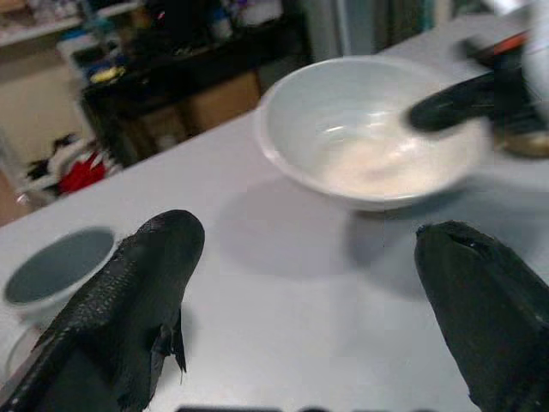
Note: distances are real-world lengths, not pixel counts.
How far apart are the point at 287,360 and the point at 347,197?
4.66 inches

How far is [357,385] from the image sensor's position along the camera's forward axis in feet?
0.70

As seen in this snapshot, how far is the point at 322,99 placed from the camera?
0.32 m

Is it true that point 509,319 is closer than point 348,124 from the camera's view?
Yes

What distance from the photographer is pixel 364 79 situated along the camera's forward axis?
0.31 metres

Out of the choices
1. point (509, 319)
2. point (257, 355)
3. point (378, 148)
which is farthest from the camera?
point (378, 148)

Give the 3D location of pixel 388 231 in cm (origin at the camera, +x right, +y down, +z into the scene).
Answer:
(10.2, 2.4, 31.8)

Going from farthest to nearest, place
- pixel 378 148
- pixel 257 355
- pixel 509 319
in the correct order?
1. pixel 378 148
2. pixel 257 355
3. pixel 509 319

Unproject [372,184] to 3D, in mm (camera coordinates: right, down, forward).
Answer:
(76, -16, 277)

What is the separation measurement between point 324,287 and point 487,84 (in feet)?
0.60

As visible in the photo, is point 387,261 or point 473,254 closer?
point 473,254

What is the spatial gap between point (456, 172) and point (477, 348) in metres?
0.19

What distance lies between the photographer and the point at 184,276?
3.45 inches

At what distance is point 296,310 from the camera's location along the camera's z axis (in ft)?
0.89

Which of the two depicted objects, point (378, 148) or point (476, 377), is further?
point (378, 148)

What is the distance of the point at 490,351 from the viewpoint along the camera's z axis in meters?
0.07

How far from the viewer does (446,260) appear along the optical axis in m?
0.09

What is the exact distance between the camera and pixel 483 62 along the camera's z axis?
222mm

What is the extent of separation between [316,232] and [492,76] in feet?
0.62

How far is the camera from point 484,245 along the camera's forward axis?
0.245 feet

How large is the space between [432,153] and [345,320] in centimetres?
14.7

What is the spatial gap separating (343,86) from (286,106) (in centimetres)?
5.9

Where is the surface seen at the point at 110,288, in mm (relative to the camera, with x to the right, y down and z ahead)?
(-30, 15, 63)
